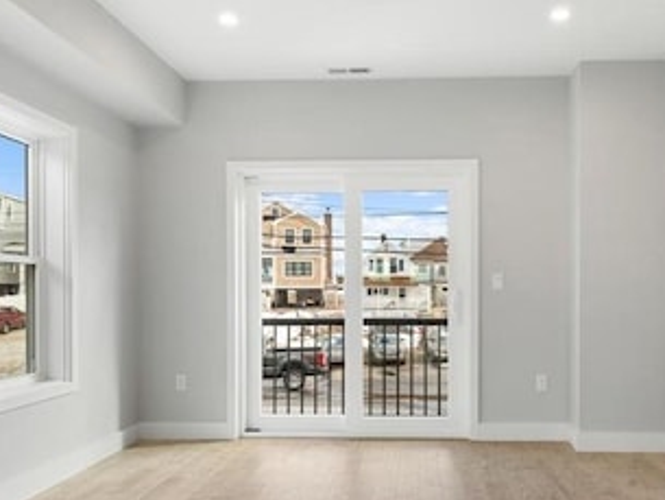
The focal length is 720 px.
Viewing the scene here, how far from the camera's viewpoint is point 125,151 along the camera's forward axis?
543 centimetres

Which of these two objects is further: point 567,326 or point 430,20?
point 567,326

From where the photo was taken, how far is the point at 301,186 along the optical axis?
18.6 ft

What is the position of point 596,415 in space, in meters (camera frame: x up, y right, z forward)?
(-1.15, 1.83, 4.78)

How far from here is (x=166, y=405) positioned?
552cm

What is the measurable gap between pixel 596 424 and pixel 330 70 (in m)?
3.11

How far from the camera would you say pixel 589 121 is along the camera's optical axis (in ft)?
16.0

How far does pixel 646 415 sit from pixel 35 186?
14.0ft

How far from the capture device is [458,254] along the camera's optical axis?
5379 mm

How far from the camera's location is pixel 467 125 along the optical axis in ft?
17.5

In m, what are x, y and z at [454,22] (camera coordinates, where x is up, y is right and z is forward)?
(1.32, 0.72, 4.23)

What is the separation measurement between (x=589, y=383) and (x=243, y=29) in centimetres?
322

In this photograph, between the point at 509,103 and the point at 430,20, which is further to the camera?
the point at 509,103

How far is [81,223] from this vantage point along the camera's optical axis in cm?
475

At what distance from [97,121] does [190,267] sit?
48.1 inches

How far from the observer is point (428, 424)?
537 cm

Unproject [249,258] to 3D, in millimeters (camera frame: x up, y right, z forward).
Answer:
(-77, -627, 5710)

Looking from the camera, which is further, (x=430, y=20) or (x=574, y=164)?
(x=574, y=164)

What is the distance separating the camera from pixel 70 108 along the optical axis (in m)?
4.64

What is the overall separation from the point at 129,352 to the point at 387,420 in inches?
77.2

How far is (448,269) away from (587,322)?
1.12 metres
